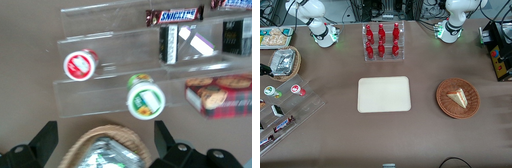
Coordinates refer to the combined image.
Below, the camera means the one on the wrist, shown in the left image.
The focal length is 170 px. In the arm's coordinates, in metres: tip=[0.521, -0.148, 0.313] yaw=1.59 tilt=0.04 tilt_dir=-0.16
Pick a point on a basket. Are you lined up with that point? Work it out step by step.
Basket: at (106, 142)
Where the gripper would land: (114, 65)
Offset right in the image ≈ -0.025 m
Offset up in the image ≈ -0.196 m
Image right, in the arm's axes = (cos(yaw), sin(yaw)) = (cos(1.59), sin(1.59)) = (-0.019, 1.000)
Image up, in the arm's axes = (-sin(yaw), cos(yaw)) = (-1.000, -0.019)
Move = offset right · image right + offset up · image up = -0.025 · (-0.019, 1.000) + (-0.196) · (-1.000, -0.019) = (0.196, -0.021) m
New position = tip + move = (0.521, -0.148) + (0.196, -0.021) = (0.717, -0.169) m
Length of the move = √(0.196² + (-0.021)²) = 0.197 m
Lined up (within 0.02 m)? 0.197 ≥ 0.02, so no
